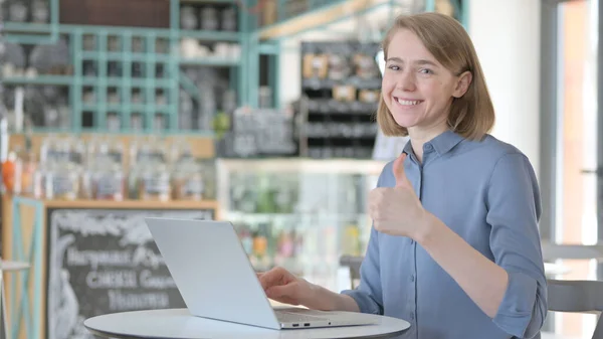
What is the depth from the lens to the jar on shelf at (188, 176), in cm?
548.4
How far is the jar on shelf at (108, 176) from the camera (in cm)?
535.5
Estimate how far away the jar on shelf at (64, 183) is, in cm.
536.7
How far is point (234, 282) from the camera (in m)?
1.63
